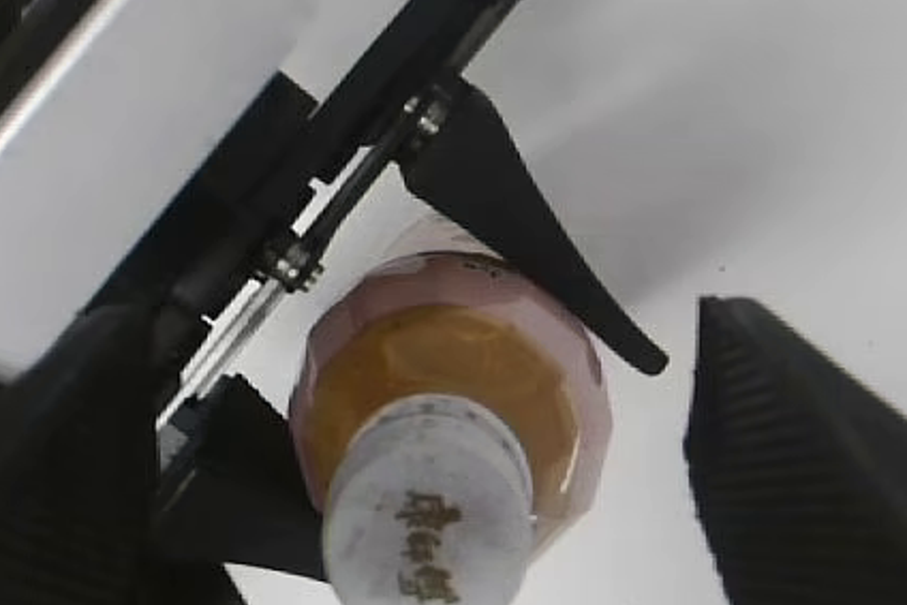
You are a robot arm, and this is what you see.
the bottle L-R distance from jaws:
4mm to the right.
